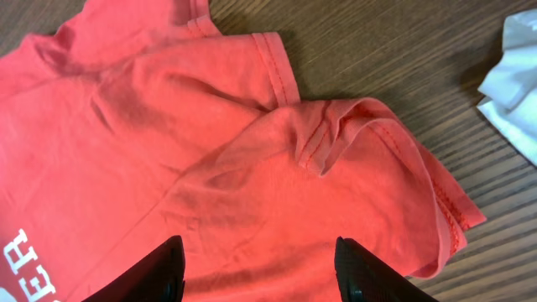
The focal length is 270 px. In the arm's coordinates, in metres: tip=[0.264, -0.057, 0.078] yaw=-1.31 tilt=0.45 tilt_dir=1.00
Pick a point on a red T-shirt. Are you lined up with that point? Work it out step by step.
Red T-shirt: at (336, 159)
Going straight down, the gripper lands at: (308, 190)
Offset right in the image: about 0.019 m
Offset up in the image: about 0.023 m
Image right, in the arm's axes = (cos(yaw), sin(yaw)) = (cos(-1.31), sin(-1.31)) = (0.258, -0.966)
Image up, in the arm's axes = (-sin(yaw), cos(yaw)) = (0.966, 0.258)
Move = offset right * image right + offset up * image up = 0.019 * (0.258, -0.966) + 0.023 * (0.966, 0.258) = (0.027, -0.012) m
New position = tip + move = (0.264, -0.057) + (0.027, -0.012) = (0.291, -0.069) m
Distance to move = sqrt(0.027^2 + (-0.012)^2) = 0.030 m
Lined up (within 0.02 m)? 0.030 >= 0.02, so no
